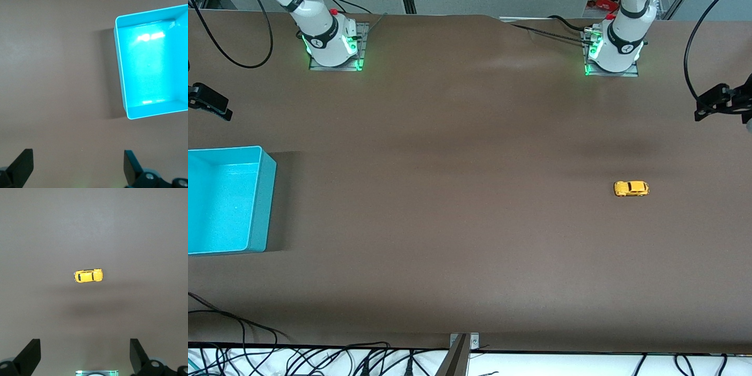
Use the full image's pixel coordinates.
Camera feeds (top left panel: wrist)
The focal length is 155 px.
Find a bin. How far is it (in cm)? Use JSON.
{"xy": [161, 107], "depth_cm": 56.2}
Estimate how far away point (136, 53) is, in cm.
57.4
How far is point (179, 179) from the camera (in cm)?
9.8
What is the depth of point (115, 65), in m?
0.581
